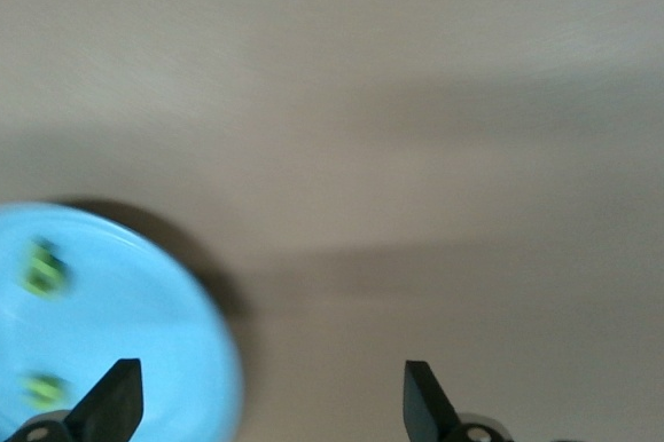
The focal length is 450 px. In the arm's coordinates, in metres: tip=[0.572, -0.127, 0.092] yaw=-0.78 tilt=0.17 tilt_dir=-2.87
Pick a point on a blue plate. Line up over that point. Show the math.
Blue plate: at (137, 293)
Spot straight below the gripper: (297, 284)
Offset right in the image ≈ -0.097 m
Offset up in the image ≈ -0.006 m
Image right, in the arm's axes = (cos(yaw), sin(yaw)) = (cos(-0.78), sin(-0.78)) = (0.711, -0.703)
Image up, in the arm's axes = (-sin(yaw), cos(yaw)) = (0.703, 0.711)
Move = offset right * image right + offset up * image up = -0.097 * (0.711, -0.703) + (-0.006) * (0.703, 0.711) = (-0.073, 0.064) m
Target = tip + move = (0.572, -0.127) + (-0.073, 0.064) = (0.499, -0.063) m
Length of the move = sqrt((-0.073)^2 + 0.064^2) = 0.097 m
Lined up already (within 0.02 m)? 0.097 >= 0.02, so no
